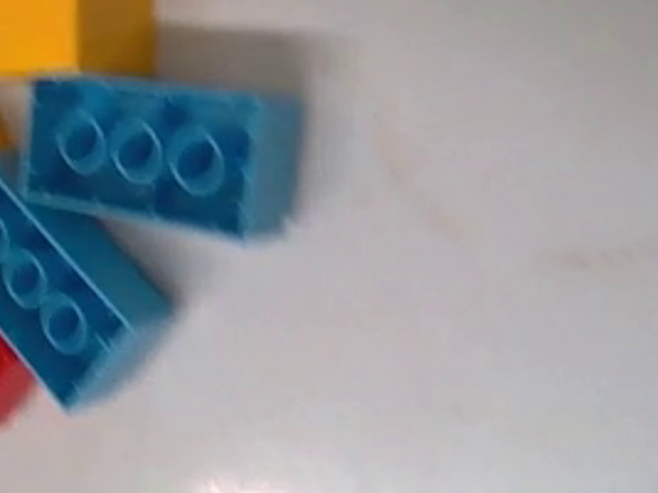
<question>If I'm looking through this camera, how far away is pixel <341, 373>?
(A) 899 mm
(B) 359 mm
(C) 568 mm
(D) 226 mm</question>
<answer>D</answer>
<question>Work out how far pixel <247, 353> is from the camera's viewpoint.
(A) 607 mm
(B) 378 mm
(C) 236 mm</question>
<answer>C</answer>
<question>Please tell me the depth of pixel <383, 338> as seen from the camera.
(A) 102 mm
(B) 481 mm
(C) 221 mm</question>
<answer>C</answer>
<question>how far away is pixel <553, 464> from the camera in this shot
(A) 45 mm
(B) 97 mm
(C) 209 mm
(D) 21 mm</question>
<answer>C</answer>
<question>Camera-to-pixel <434, 294> range?
(A) 834 mm
(B) 216 mm
(C) 110 mm
(D) 424 mm</question>
<answer>B</answer>
<question>Estimate the distance between the camera and pixel <486, 316>.
(A) 108 mm
(B) 212 mm</question>
<answer>B</answer>
